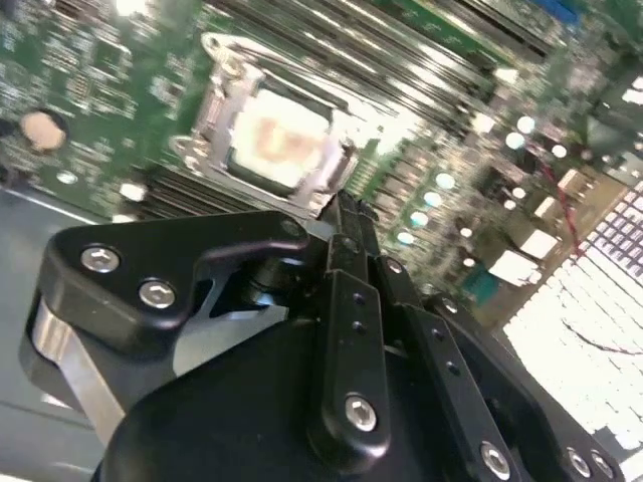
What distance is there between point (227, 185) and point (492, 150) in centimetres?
14.9

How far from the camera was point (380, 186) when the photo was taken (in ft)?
0.751

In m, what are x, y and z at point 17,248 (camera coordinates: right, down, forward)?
(-0.149, 0.005, 0.195)

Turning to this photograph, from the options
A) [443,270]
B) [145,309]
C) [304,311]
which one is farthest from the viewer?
[443,270]

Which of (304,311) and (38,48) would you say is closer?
(304,311)

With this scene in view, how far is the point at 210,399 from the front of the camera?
0.199 ft

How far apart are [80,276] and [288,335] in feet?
0.128

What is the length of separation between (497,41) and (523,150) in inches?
2.39

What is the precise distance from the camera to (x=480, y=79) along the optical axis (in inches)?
7.74

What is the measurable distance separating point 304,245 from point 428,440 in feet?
0.183

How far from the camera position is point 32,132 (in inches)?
8.14

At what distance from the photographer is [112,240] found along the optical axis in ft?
0.247

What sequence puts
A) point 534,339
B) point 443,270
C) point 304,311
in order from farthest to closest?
point 443,270
point 534,339
point 304,311

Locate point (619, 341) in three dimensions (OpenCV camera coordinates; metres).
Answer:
(0.130, 0.045, 0.170)

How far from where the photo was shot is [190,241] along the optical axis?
0.086m

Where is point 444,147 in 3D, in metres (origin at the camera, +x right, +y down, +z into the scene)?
(0.069, -0.051, 0.218)

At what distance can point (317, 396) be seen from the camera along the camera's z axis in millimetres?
64

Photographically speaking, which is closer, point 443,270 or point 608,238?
point 608,238

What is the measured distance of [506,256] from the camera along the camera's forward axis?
0.220 m

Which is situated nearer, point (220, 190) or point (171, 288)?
point (171, 288)

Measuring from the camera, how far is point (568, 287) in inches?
8.09

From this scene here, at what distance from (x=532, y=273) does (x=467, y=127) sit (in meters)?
0.092
